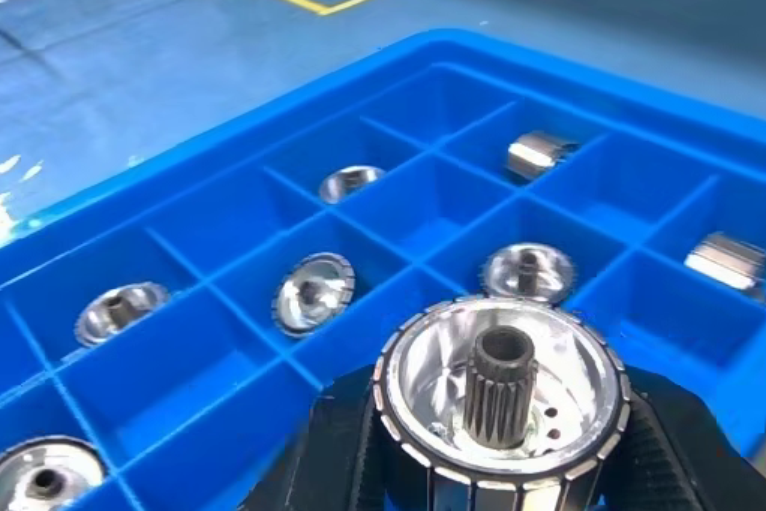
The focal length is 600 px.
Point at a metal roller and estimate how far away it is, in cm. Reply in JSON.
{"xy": [493, 478], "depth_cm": 7.2}
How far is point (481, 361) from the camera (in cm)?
7.6
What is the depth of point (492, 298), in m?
0.093
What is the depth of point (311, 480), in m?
0.066
